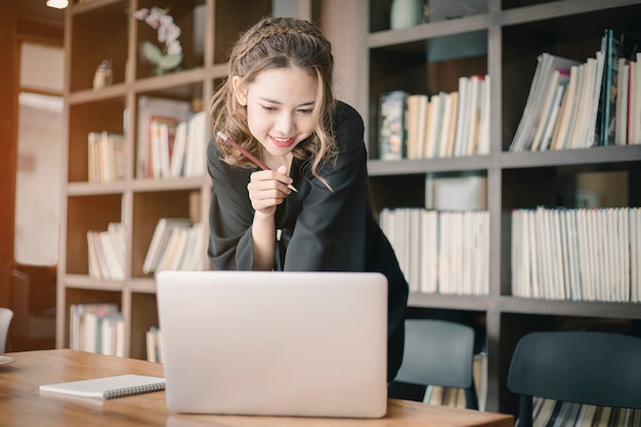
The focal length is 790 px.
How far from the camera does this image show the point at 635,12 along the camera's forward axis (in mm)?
2361

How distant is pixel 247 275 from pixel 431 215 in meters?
1.68

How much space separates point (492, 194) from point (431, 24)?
25.1 inches

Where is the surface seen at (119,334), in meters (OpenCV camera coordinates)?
(-0.95, 0.57, 3.73)

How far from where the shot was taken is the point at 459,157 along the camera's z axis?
2611mm

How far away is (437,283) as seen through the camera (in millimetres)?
2707

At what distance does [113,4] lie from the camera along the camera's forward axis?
3898 mm

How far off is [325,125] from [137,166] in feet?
7.43

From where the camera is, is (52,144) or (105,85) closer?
(105,85)

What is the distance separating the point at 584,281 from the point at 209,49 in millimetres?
1856

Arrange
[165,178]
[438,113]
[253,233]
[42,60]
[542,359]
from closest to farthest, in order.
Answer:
[253,233]
[542,359]
[438,113]
[165,178]
[42,60]

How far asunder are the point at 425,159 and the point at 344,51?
0.58 m

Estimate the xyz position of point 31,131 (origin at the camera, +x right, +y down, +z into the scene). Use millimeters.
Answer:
(-1893, -536, 5156)

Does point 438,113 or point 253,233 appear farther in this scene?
point 438,113

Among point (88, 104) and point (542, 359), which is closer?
point (542, 359)

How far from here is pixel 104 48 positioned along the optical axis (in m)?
4.14

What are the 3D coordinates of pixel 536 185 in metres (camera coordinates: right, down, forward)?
(0.73, -0.09, 2.68)

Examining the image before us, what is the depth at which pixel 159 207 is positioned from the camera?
373 centimetres

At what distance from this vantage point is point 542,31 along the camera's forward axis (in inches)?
103

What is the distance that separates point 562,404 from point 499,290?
16.4 inches

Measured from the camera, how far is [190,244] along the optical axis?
352cm

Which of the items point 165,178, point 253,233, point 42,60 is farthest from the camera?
point 42,60

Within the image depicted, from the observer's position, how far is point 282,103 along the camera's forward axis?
1584 mm
